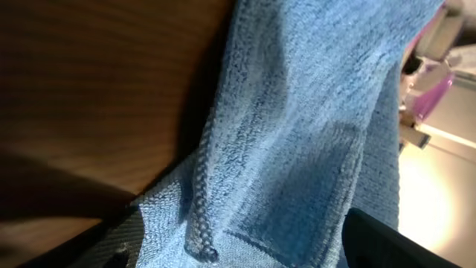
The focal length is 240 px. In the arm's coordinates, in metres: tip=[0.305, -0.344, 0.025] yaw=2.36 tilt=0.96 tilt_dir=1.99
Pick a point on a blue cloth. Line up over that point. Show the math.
Blue cloth: at (293, 160)
Where the gripper would land: (203, 195)
Offset right in the picture ≈ 0.059 m
Offset up in the picture ≈ -0.020 m (measured parallel to the ground, though from here the point appears above the landing spot)
Picture right, in the arm's axes = (cos(yaw), sin(yaw)) = (cos(2.36), sin(2.36)) = (-0.710, 0.704)
Picture up, in the arm's axes = (-sin(yaw), cos(yaw)) = (-0.704, -0.710)
Move = offset right × picture right + offset up × picture up = 0.059 × (-0.710, 0.704) + (-0.020) × (-0.704, -0.710) = (-0.028, 0.056) m
Target = tip + move = (0.305, -0.344) + (-0.028, 0.056) = (0.277, -0.288) m
Distance to move = √((-0.028)² + 0.056²) = 0.063 m
Lined up already (within 0.02 m)? 0.063 ≥ 0.02, so no
